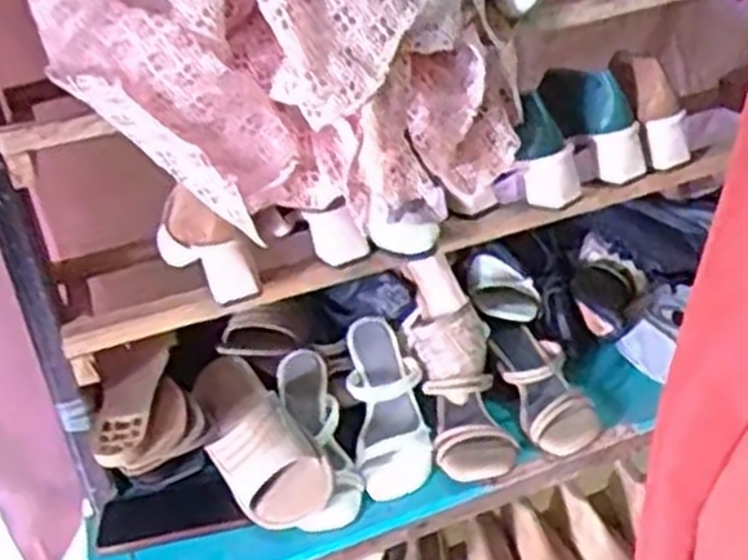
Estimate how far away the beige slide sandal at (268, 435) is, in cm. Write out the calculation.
Edge pixels: (205, 367), (307, 519)
Actual size ≈ 20.6 cm
Size in the image = √((307 - 205)² + (519 - 367)²) = 183 px
Focal length ≈ 960 px
Depth = focal length × actual size / size in the image = 960 × 20.6 / 183 = 108.1 cm
